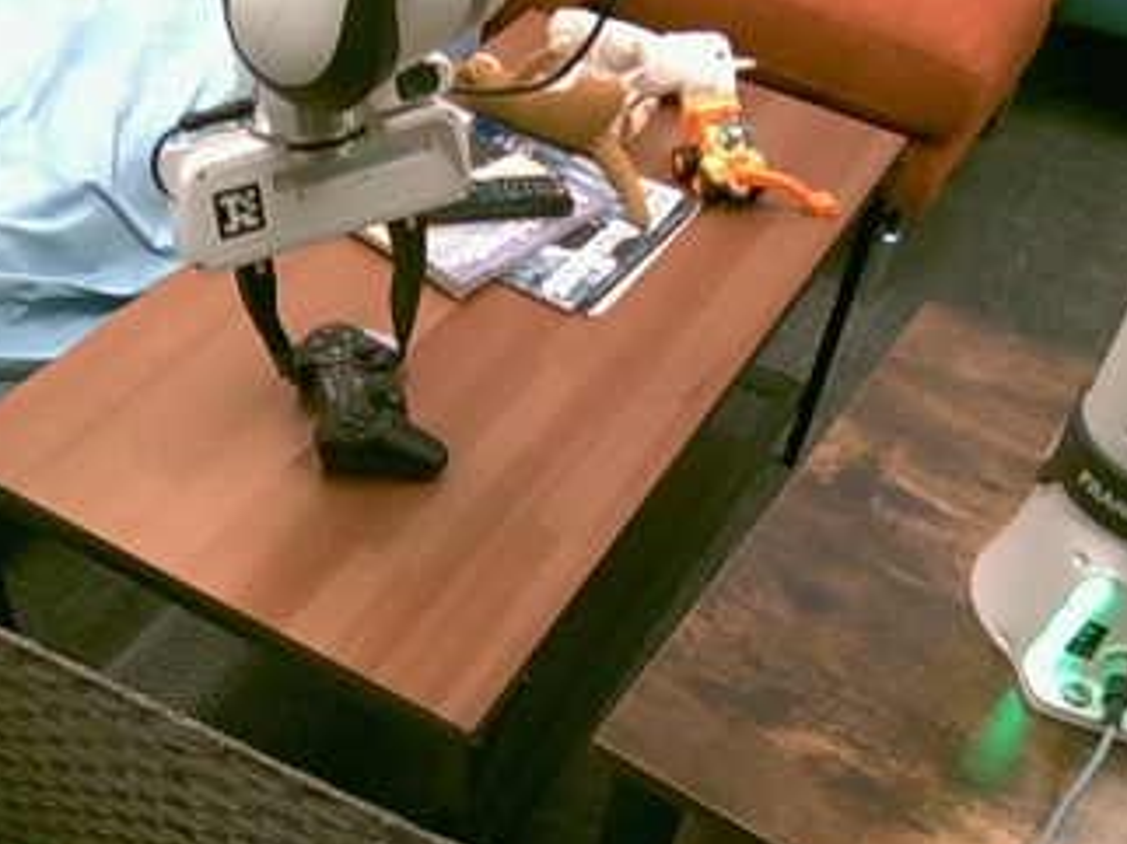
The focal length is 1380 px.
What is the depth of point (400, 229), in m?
0.916
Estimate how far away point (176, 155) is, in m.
0.824
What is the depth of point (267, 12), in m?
0.666
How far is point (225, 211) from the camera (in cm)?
84.2
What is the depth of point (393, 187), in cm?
88.9
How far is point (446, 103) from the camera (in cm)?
86.7
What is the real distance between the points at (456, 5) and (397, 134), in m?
0.157
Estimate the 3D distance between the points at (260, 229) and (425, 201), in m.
0.115
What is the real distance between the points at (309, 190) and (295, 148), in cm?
3.1
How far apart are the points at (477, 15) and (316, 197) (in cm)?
17.0
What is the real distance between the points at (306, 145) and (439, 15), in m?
0.156
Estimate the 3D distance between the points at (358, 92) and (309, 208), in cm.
18.5
